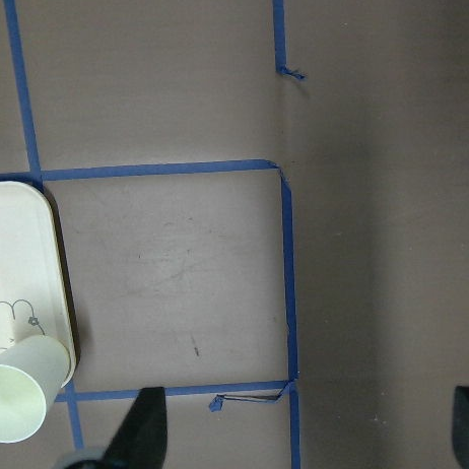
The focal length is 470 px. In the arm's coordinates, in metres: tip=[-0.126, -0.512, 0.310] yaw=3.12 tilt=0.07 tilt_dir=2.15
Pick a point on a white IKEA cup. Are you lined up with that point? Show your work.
White IKEA cup: pixel (7, 395)
Going straight down, the gripper lands at: (279, 230)
Error right in the picture ≈ -0.273 m
Error up in the picture ≈ -0.152 m
Picture right, in the arm's axes = (cos(yaw), sin(yaw)) = (cos(3.12), sin(3.12)) = (-1.000, 0.022)
Picture up, in the arm's axes = (-sin(yaw), cos(yaw)) = (-0.022, -1.000)
Move = error right * picture right + error up * picture up = -0.273 * (-1.000, 0.022) + (-0.152) * (-0.022, -1.000) = (0.276, 0.146) m
Target = tip + move = (-0.126, -0.512) + (0.276, 0.146) = (0.150, -0.366) m
Distance to move = sqrt(0.276^2 + 0.146^2) = 0.312 m
Lined up (within 0.02 m)? 0.312 >= 0.02, so no
